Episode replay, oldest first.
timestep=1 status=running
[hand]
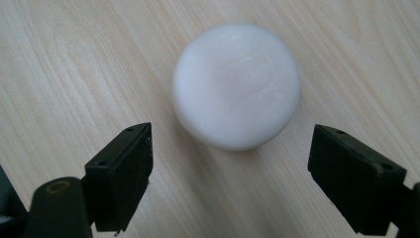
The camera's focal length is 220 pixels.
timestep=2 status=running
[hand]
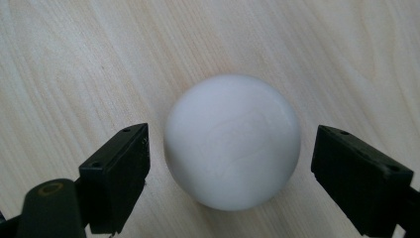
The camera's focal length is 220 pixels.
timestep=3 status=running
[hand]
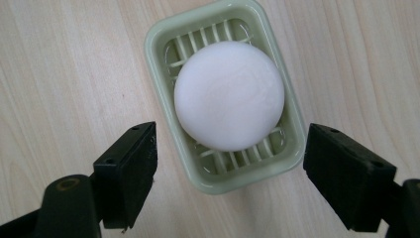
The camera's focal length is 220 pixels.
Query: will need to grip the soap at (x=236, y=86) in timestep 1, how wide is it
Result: approx. 2.5 in
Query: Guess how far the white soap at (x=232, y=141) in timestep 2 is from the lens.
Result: approx. 3.8 in
